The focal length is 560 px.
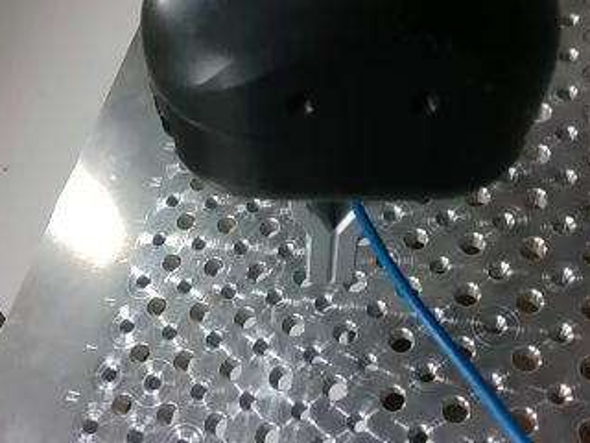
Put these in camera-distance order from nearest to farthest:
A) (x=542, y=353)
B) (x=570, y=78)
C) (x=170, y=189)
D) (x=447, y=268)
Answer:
(x=542, y=353), (x=447, y=268), (x=570, y=78), (x=170, y=189)

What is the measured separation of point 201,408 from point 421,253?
10.0 cm

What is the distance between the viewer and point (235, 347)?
0.214m

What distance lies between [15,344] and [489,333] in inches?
7.69

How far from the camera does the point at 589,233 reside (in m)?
0.198

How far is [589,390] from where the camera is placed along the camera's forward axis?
175mm

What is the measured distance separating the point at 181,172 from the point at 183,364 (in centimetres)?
9.2

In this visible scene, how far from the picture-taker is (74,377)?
22.6 cm

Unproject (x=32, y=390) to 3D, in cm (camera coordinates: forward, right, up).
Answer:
(22.9, -10.8, -7.0)

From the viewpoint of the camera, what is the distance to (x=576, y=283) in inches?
7.52

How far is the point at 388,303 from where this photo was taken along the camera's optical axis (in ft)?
0.674

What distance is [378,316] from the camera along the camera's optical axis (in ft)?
0.674

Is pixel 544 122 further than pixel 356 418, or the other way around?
pixel 544 122

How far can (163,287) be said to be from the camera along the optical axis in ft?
0.775

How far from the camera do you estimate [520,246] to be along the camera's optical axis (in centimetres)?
20.3

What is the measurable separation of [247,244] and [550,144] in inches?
4.93

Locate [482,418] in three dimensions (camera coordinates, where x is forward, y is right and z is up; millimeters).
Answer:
(179, 60, -63)

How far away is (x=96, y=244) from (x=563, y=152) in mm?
200

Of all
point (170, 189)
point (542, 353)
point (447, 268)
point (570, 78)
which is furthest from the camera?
point (170, 189)

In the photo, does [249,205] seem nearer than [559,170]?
No

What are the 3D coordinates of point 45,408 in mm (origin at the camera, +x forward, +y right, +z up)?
(223, -100, -75)

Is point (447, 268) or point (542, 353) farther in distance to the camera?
point (447, 268)

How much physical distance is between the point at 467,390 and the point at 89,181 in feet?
0.647
